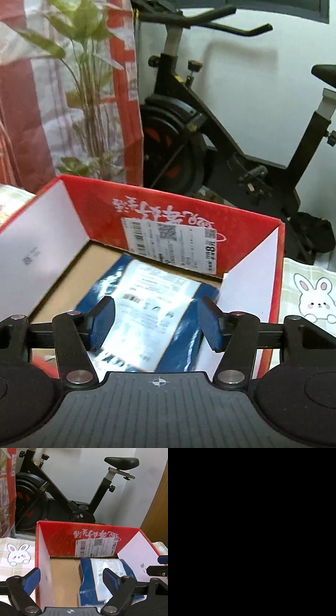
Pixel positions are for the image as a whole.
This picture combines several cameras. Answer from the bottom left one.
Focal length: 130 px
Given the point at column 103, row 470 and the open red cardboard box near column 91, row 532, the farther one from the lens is the point at column 103, row 470.
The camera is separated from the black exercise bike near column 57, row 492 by 94.4 cm.
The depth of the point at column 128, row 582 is 9.1 cm.
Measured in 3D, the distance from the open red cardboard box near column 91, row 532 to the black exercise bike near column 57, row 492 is 69.2 cm.
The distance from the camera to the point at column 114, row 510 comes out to 134.5 cm.
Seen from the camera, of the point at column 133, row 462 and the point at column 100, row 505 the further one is the point at column 100, row 505.
